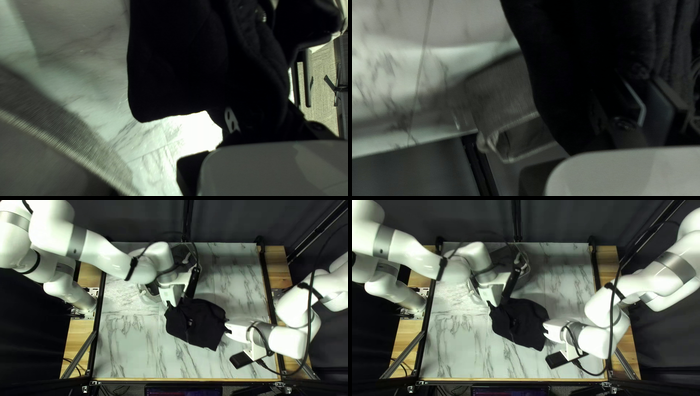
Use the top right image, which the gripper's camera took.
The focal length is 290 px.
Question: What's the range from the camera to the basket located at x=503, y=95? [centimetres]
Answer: ~46.5 centimetres

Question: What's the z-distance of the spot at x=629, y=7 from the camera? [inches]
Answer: ~5.8 inches

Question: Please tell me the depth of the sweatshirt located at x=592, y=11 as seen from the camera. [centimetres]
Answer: ~16.0 centimetres

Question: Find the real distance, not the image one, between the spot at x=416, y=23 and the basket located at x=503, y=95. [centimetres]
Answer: ~17.5 centimetres

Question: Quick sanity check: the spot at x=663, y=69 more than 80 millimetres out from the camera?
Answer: Yep

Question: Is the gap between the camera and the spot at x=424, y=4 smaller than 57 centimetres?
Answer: Yep

